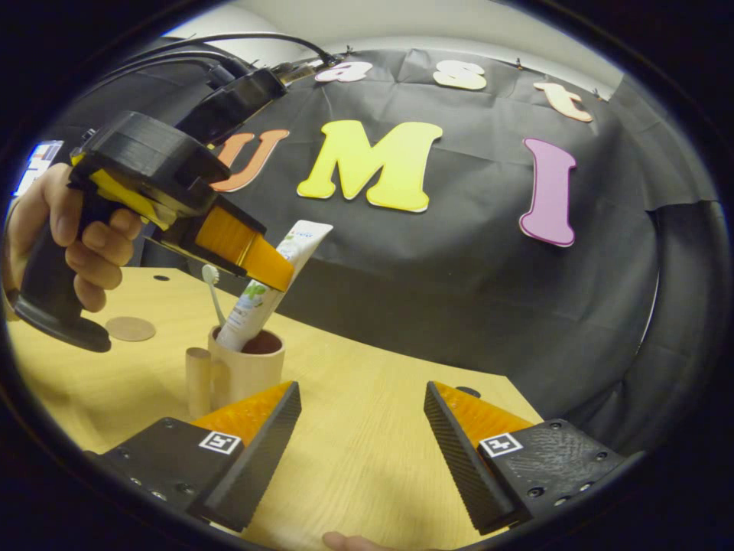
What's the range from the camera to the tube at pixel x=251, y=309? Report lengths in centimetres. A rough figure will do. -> 21 cm
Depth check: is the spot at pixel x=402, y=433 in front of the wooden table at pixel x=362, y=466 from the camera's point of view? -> No
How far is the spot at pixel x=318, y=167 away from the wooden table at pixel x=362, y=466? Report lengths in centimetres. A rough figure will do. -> 71 cm
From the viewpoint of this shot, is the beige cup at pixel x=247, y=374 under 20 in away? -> Yes
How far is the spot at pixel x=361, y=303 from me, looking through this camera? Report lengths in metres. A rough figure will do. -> 0.57 m
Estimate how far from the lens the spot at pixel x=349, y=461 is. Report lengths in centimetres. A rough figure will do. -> 17 cm
